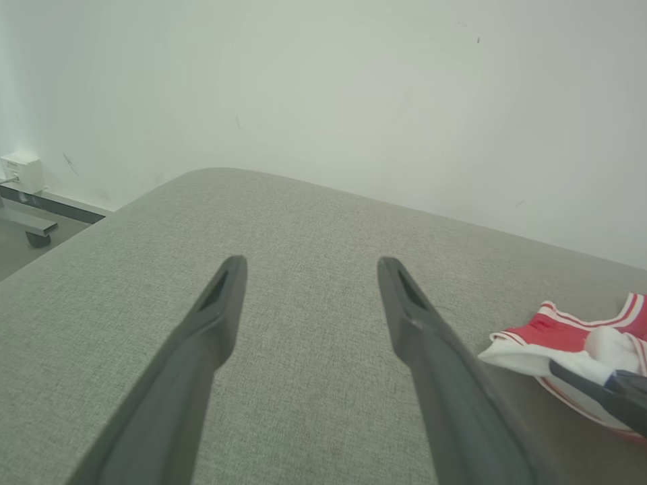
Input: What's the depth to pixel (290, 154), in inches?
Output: 27 inches
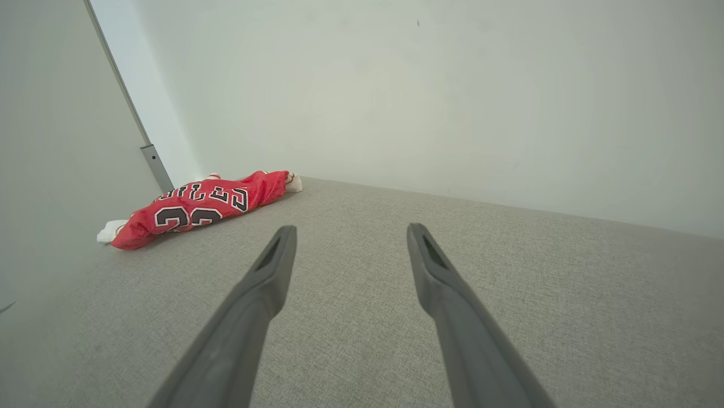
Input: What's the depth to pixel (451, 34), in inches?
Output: 18 inches
